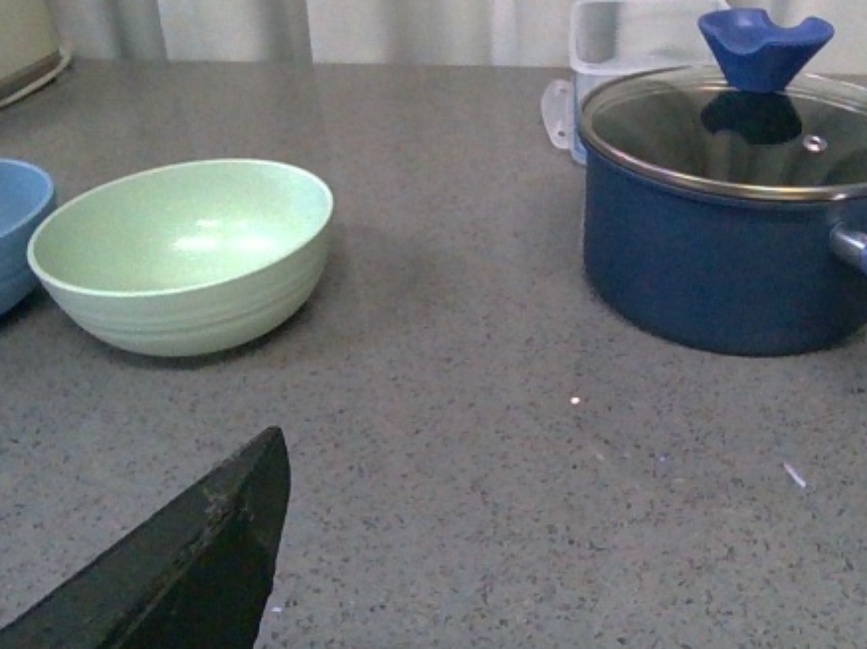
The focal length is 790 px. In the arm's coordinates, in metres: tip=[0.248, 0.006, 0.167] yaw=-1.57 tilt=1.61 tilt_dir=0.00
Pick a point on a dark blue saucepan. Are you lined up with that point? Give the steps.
Dark blue saucepan: pixel (751, 232)
Where the gripper would land, going straight down: below the image
Gap right in the image ≈ 0.081 m
Gap up in the image ≈ 0.223 m
Image right, in the arm's axes = (cos(yaw), sin(yaw)) = (cos(-1.57), sin(-1.57)) = (0.001, -1.000)
Image up, in the arm's axes = (-sin(yaw), cos(yaw)) = (1.000, 0.001)
Move = gap right * image right + gap up * image up = 0.081 * (0.001, -1.000) + 0.223 * (1.000, 0.001) = (0.223, -0.081) m
Goal = tip + move = (0.248, 0.006) + (0.223, -0.081) = (0.471, -0.075) m
Distance to move = sqrt(0.223^2 + (-0.081)^2) = 0.237 m
Lined up (within 0.02 m)? 0.237 >= 0.02, so no
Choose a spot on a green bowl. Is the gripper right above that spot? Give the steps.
Green bowl: pixel (191, 258)
Where the gripper would land, going straight down: below the image
Gap right in the image ≈ -0.197 m
Gap up in the image ≈ 0.302 m
Image right, in the arm's axes = (cos(yaw), sin(yaw)) = (cos(-1.57), sin(-1.57)) = (0.001, -1.000)
Image up, in the arm's axes = (-sin(yaw), cos(yaw)) = (1.000, 0.001)
Move = gap right * image right + gap up * image up = -0.197 * (0.001, -1.000) + 0.302 * (1.000, 0.001) = (0.302, 0.197) m
Goal = tip + move = (0.248, 0.006) + (0.302, 0.197) = (0.550, 0.203) m
Distance to move = sqrt(0.302^2 + 0.197^2) = 0.361 m
Lined up (within 0.02 m)? 0.361 >= 0.02, so no
